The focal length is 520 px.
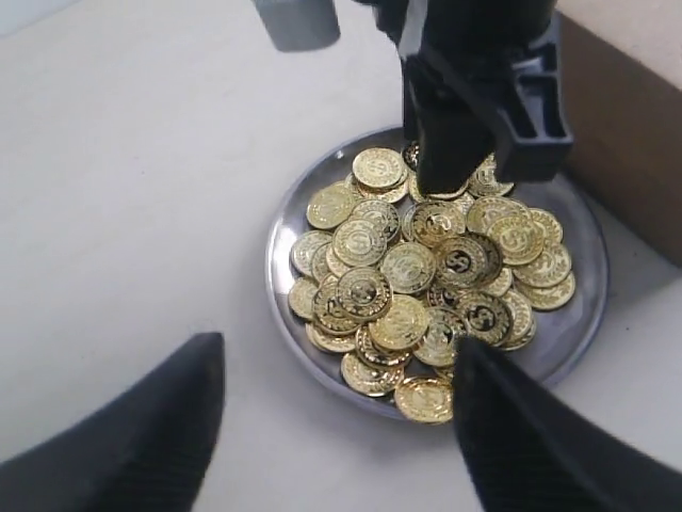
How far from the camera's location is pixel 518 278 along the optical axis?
0.993ft

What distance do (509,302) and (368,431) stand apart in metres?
0.106

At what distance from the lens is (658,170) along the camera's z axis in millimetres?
270

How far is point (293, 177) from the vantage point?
0.369 metres

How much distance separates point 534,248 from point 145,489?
10.77 inches

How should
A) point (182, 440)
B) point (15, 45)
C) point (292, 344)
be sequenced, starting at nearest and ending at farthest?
point (182, 440)
point (292, 344)
point (15, 45)

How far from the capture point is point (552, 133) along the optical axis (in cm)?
17.0

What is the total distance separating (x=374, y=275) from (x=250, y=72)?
0.218 metres

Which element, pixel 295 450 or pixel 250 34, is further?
pixel 250 34

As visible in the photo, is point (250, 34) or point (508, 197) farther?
point (250, 34)

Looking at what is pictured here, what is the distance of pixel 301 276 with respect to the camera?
0.323m

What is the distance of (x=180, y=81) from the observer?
435 millimetres

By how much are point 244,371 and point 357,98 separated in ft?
0.714

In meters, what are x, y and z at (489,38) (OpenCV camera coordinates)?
(0.050, -0.064, 0.174)

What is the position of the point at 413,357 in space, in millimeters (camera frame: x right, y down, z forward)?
(41, 69, 287)

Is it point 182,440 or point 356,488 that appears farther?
point 356,488

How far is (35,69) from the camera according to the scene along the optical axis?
1.534 feet

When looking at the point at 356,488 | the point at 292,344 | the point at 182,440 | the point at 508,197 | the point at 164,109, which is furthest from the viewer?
the point at 164,109

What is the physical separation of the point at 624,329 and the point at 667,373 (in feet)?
0.093

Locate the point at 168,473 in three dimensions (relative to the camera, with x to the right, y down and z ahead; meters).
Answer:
(-0.028, 0.039, 0.086)

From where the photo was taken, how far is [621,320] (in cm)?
28.7

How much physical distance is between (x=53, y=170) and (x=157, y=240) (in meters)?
0.117

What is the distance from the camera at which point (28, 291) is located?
1.149 feet
